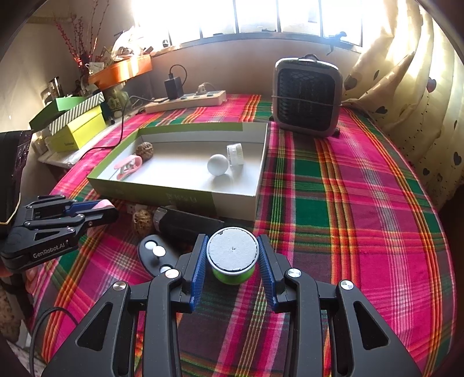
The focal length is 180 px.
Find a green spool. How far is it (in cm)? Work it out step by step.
Position in the image: (233, 258)
Edges: (206, 248), (256, 262)
Span in pixels = √((256 - 206)² + (262 - 248)²) = 52 px
True span ≈ 3.3 cm
Distance = focal length · true span / span in pixels = 180 · 3.3 / 52 = 11.4 cm
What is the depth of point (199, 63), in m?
0.516
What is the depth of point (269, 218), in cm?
17.0
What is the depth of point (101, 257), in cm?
14.9
